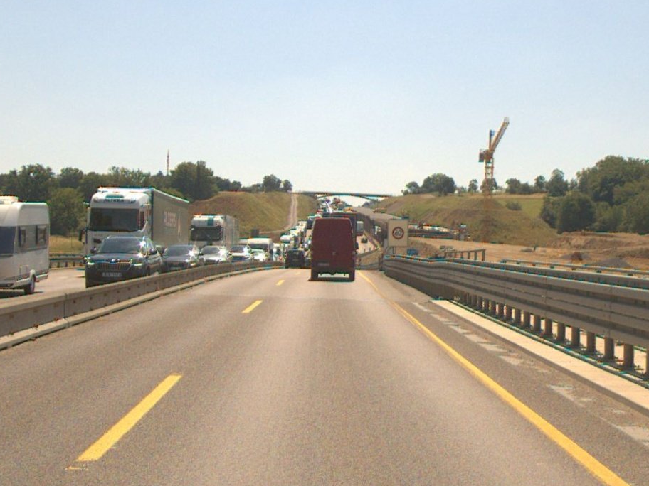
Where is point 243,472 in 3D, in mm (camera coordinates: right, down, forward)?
(-554, 1488, 7828)

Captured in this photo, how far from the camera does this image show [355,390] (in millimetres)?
12251

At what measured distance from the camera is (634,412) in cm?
1097

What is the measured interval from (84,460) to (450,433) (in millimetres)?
3030

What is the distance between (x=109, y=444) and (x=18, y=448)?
0.67 meters

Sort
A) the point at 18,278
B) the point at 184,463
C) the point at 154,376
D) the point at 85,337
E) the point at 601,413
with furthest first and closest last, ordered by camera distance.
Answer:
the point at 18,278, the point at 85,337, the point at 154,376, the point at 601,413, the point at 184,463

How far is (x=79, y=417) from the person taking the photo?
33.3 ft

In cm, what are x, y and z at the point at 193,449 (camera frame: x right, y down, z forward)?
(-98, 148, 865)

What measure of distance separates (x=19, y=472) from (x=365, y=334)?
12.8 m

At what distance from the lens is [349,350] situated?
16.8 metres

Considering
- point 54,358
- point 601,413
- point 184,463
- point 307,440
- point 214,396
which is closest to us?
point 184,463

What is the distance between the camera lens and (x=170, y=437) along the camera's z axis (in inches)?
358

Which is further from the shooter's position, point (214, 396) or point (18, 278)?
point (18, 278)

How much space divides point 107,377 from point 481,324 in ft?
34.6

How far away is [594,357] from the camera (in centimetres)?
1552

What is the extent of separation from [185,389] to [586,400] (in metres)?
4.16

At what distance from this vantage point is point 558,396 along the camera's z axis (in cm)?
1200

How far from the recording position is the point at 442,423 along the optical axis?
9.99 metres

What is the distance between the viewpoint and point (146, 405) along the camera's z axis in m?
11.0

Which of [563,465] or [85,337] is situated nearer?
[563,465]

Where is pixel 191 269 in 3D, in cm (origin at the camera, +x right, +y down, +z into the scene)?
(-461, 88, 4010)

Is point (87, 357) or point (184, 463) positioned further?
point (87, 357)

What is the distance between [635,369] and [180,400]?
232 inches
